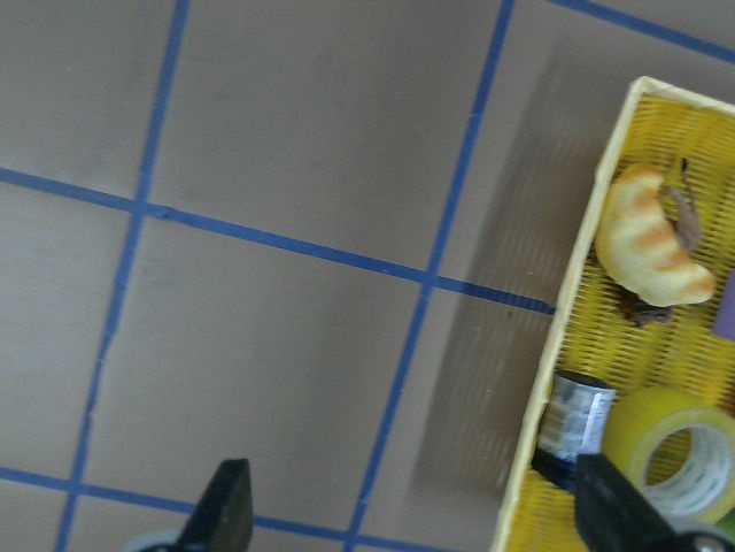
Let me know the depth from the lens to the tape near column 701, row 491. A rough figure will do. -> About 46 centimetres
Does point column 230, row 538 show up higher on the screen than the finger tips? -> No
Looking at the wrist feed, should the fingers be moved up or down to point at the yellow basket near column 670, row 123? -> Up
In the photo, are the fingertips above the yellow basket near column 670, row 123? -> No
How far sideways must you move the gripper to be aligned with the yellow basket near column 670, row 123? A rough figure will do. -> Right 23 centimetres
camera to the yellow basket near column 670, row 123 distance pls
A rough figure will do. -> About 43 centimetres
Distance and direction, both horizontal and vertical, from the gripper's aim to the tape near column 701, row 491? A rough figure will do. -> Right 28 centimetres / down 16 centimetres
